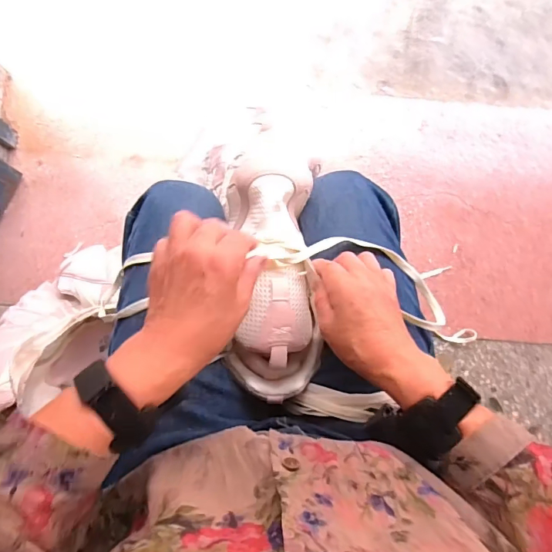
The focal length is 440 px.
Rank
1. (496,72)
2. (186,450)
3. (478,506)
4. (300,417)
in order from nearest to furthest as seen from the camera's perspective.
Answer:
(478,506)
(186,450)
(300,417)
(496,72)

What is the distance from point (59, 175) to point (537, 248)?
3.304ft

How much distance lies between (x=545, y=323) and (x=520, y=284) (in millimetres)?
92

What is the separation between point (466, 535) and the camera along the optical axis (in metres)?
0.229

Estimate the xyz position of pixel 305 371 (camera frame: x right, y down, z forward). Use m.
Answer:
(0.029, 0.095, 0.437)

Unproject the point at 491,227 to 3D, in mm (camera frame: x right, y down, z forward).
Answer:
(452, -101, 923)

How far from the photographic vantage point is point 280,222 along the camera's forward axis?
0.419 meters

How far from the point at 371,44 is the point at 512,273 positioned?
580mm

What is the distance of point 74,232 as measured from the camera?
0.882 meters

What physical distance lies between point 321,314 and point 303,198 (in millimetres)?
136

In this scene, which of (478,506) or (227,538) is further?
(478,506)

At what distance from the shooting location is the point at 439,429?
30.5cm

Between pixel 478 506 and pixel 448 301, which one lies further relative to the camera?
pixel 448 301

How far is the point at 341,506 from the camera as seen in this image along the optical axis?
261mm

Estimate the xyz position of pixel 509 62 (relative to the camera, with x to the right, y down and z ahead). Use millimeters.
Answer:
(523, -478, 983)

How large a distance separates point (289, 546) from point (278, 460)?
71 millimetres

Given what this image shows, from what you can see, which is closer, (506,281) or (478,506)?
(478,506)

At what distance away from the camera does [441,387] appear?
315 millimetres

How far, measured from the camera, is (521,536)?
261 mm

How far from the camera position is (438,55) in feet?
3.204

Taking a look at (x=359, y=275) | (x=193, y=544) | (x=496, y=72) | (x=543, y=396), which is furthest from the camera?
(x=496, y=72)

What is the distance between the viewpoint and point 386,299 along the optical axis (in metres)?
0.372

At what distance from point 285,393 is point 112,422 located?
196mm
